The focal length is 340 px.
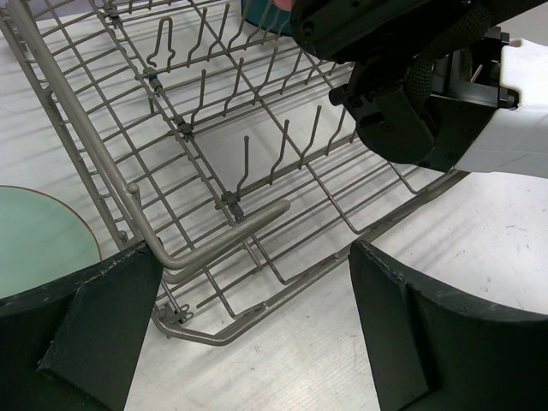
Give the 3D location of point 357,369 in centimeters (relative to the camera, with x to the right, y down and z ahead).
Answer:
(9.8, 17.6, 36.5)

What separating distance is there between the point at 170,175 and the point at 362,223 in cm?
24.7

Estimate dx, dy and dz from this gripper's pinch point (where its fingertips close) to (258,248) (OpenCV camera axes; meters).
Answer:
(-0.006, 0.029, 0.240)

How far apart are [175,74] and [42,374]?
16.98 inches

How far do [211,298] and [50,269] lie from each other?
0.528 feet

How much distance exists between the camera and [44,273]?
0.327 m

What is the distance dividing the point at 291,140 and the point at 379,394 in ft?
1.179

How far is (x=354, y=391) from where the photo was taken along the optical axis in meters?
0.356

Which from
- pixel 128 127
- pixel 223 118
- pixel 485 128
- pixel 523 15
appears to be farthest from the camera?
pixel 523 15

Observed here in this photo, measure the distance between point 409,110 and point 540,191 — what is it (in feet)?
1.721

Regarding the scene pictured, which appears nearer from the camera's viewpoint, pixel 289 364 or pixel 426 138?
pixel 426 138

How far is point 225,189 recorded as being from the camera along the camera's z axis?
38.5cm

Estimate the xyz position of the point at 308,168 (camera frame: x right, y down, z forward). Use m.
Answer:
(0.053, -0.052, 0.435)

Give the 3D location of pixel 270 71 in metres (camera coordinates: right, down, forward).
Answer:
(0.003, -0.189, 0.462)

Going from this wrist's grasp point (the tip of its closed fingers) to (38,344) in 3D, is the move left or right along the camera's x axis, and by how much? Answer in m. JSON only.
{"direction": "left", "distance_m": 0.043}

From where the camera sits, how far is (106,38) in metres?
0.430

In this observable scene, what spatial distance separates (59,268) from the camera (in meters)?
0.332

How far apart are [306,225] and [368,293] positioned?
0.296 metres

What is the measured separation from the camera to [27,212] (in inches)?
13.57

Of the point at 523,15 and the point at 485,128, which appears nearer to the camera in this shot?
the point at 485,128

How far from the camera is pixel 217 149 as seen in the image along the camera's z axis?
1.384 feet

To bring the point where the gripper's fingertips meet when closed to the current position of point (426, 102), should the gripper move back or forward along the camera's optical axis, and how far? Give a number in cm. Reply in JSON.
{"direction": "forward", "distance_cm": 2.3}

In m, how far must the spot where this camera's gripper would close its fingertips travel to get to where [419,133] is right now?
0.110

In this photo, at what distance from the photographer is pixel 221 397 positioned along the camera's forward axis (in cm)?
32.4

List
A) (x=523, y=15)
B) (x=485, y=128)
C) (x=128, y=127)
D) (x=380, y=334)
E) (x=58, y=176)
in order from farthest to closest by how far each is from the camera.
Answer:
(x=523, y=15)
(x=128, y=127)
(x=58, y=176)
(x=485, y=128)
(x=380, y=334)

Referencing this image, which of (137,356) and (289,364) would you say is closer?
(137,356)

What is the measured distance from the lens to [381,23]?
5.93 inches
